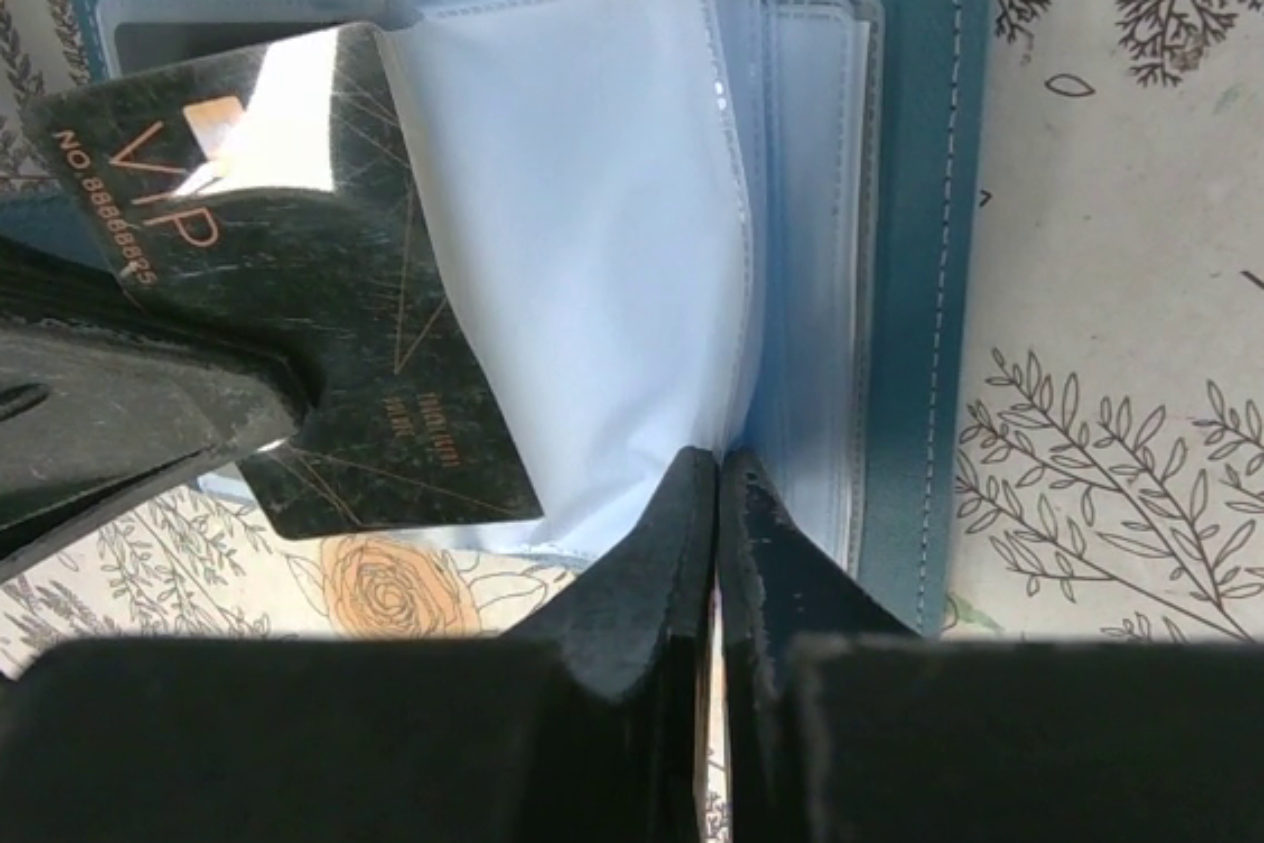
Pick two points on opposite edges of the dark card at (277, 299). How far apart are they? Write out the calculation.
Actual size ≈ 8.1 cm
Endpoints: (198, 58), (353, 529)
Size in pixels = √((353 − 198)² + (529 − 58)²) = 496 px
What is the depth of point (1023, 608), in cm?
14.8
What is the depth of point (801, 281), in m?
0.136
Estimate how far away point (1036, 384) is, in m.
0.135
